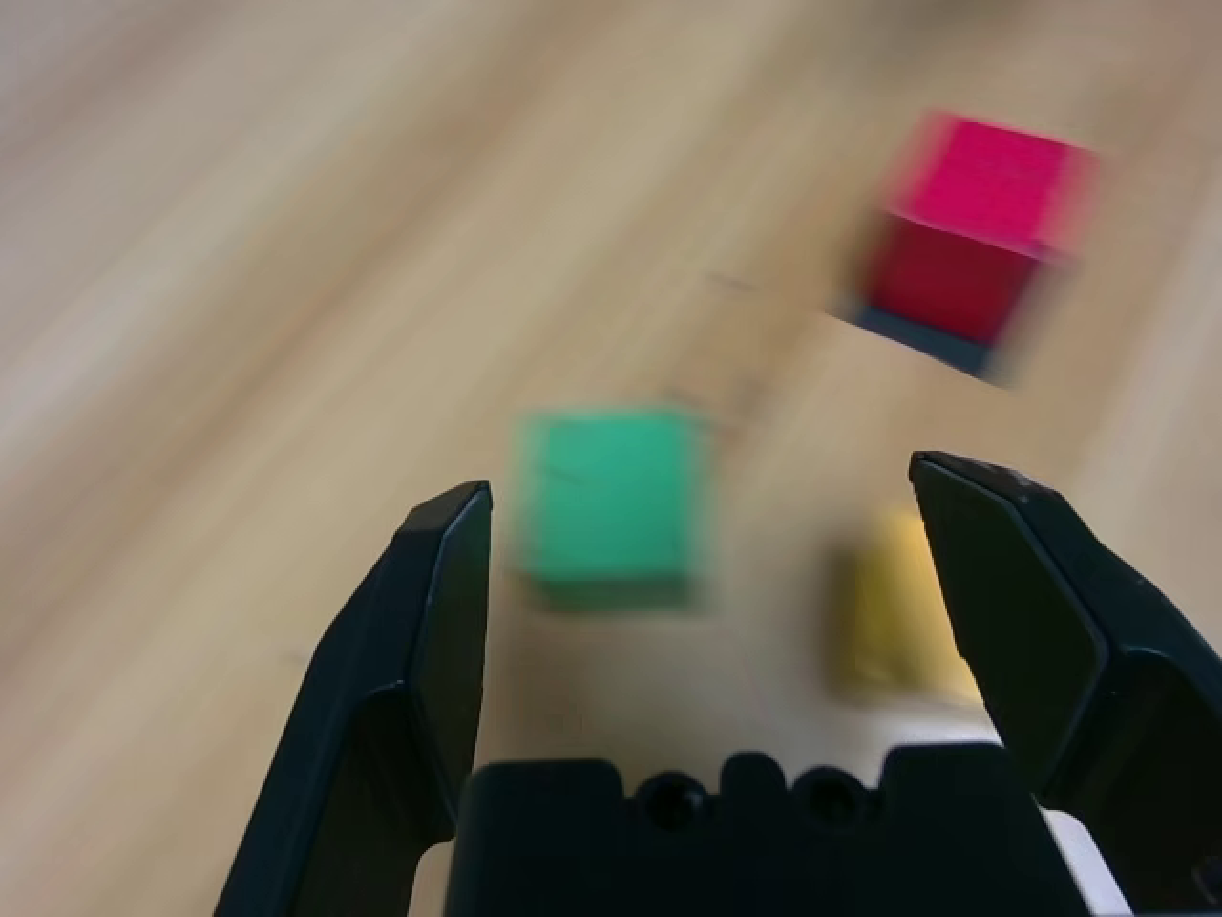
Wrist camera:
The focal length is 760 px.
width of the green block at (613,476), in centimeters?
3.9cm
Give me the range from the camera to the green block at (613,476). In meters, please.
Roughly 0.173m from the viewpoint.
